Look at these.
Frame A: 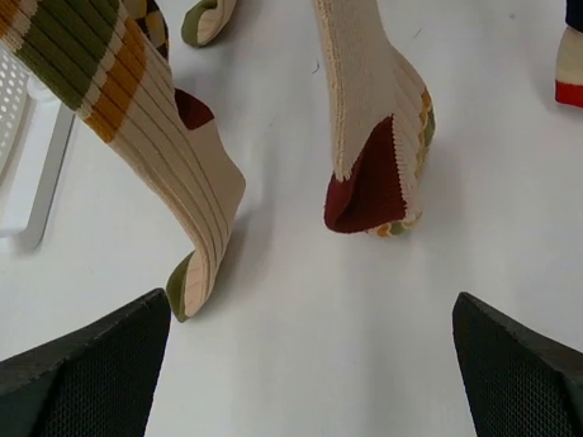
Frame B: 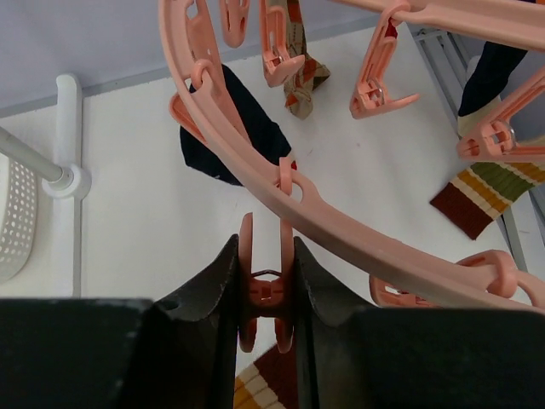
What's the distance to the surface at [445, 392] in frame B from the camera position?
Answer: Maybe 29 mm.
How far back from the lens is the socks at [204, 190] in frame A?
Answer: The depth is 293 mm.
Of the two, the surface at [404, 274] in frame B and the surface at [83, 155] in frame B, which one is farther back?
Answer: The surface at [83, 155] in frame B, by depth.
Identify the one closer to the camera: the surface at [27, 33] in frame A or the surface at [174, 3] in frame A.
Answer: Going with the surface at [27, 33] in frame A.
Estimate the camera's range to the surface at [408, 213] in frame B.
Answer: Estimated at 446 mm.
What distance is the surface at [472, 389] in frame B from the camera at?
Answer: Estimated at 29 mm.
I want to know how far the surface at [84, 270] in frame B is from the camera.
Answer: I'd estimate 455 mm.
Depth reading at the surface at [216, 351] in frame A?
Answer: It's 335 mm away.
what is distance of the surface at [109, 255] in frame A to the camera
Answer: The camera is 411 mm from the surface at [109, 255] in frame A.
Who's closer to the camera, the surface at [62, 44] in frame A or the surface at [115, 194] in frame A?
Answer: The closer one is the surface at [62, 44] in frame A.
